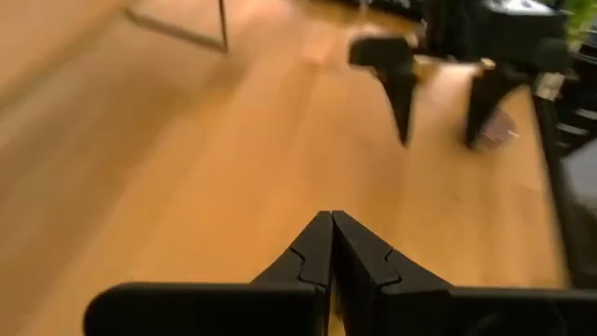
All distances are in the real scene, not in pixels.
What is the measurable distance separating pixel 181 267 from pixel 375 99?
33.2cm

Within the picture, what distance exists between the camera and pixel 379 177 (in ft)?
1.21

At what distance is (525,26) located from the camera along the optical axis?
0.21 metres

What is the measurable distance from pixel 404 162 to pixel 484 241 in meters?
0.13

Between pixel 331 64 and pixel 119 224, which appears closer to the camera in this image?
pixel 119 224

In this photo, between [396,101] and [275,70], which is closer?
[396,101]

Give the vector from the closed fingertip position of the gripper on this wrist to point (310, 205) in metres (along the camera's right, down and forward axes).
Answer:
(0.000, 0.019, 0.225)

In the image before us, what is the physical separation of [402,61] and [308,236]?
0.22 meters

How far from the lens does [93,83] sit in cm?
37.8

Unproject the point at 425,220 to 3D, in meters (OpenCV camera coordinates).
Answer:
(0.143, 0.057, 0.347)

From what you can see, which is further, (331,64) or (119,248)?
(331,64)

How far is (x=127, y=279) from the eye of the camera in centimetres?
27.0

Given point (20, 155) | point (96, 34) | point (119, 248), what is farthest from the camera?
point (96, 34)

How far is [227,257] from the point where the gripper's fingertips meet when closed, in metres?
0.21

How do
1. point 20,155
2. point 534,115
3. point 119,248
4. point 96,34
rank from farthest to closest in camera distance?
point 534,115 → point 96,34 → point 20,155 → point 119,248

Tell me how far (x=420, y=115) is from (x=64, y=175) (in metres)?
0.44

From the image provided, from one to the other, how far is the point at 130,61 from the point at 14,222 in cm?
23.7

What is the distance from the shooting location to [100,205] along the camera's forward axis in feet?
0.99

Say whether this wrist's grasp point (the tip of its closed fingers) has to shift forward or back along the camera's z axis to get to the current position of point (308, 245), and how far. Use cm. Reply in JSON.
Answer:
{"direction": "back", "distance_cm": 3.4}

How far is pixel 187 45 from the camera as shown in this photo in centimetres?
43.8

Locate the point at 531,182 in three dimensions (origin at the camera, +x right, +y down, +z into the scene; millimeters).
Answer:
(309, 15, 401)

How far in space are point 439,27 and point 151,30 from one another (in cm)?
39.7

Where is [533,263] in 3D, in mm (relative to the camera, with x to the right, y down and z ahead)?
(263, 105, 339)

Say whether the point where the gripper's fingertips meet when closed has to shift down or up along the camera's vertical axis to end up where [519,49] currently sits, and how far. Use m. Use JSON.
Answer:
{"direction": "up", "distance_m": 0.109}

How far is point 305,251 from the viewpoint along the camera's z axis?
72 mm

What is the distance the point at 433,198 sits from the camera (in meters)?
0.36

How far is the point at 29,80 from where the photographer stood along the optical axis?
36.6cm
